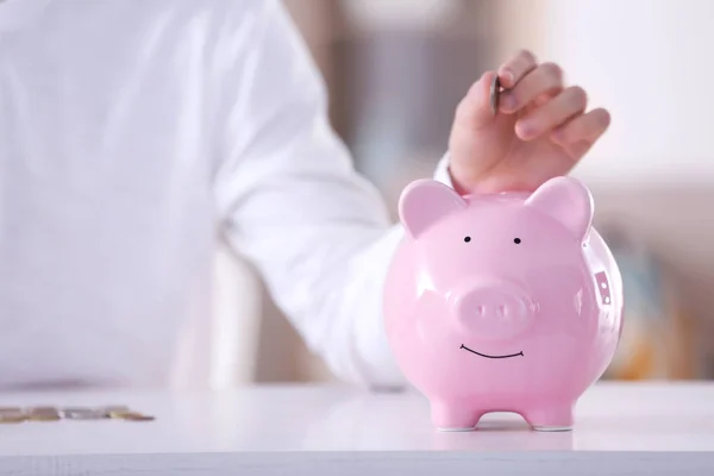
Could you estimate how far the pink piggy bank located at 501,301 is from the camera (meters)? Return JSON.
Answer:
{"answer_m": 0.884}
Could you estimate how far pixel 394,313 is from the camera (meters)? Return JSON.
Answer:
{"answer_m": 0.940}
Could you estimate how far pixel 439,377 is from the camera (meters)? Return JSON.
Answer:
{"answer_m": 0.916}
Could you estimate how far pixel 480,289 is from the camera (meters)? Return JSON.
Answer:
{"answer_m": 0.888}
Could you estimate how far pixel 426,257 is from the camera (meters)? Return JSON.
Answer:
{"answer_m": 0.924}
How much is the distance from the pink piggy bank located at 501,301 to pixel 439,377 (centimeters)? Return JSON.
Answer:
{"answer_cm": 6.3}
